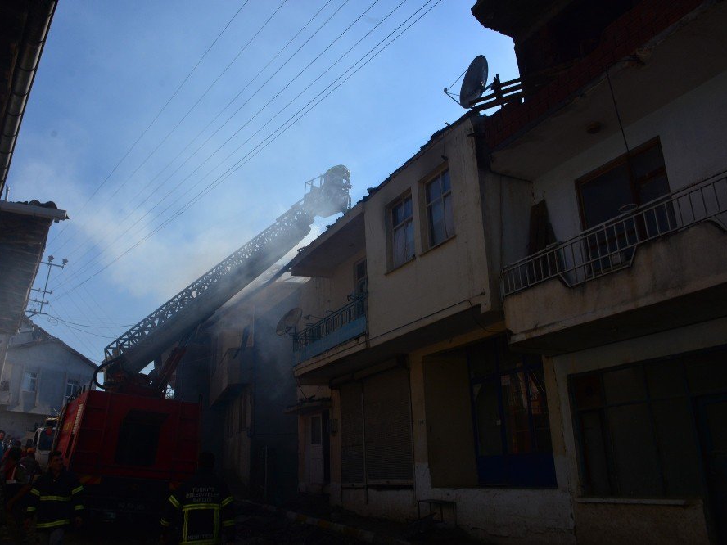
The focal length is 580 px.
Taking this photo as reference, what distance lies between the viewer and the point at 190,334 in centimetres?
2246

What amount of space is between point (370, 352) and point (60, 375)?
35217 mm

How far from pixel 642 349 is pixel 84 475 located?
34.8 ft

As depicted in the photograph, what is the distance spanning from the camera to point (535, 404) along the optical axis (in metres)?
10.8

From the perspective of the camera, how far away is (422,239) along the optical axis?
11754 millimetres

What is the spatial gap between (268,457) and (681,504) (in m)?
17.0

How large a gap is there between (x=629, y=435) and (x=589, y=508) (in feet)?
4.07

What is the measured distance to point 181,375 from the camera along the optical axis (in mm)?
33344

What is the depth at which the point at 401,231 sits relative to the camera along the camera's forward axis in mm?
12845

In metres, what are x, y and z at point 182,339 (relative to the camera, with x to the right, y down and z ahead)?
(-6.92, 2.56, 22.11)

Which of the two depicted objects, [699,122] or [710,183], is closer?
[710,183]

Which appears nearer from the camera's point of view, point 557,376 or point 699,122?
point 699,122

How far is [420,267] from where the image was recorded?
11.5 meters

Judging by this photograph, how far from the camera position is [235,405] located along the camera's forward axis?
28.3m

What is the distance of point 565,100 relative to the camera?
8.83m

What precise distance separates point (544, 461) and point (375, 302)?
464cm

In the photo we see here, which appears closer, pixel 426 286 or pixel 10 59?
pixel 10 59

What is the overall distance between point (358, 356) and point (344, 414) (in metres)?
2.94

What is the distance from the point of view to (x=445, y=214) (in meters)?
11.4

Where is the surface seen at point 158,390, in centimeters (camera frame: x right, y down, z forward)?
(-598, 345, 1681)

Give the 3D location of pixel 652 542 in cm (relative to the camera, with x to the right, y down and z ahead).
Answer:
(380, 357, 780)

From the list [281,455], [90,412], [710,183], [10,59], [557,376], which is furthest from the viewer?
[281,455]

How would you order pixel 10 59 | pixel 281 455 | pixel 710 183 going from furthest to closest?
1. pixel 281 455
2. pixel 710 183
3. pixel 10 59
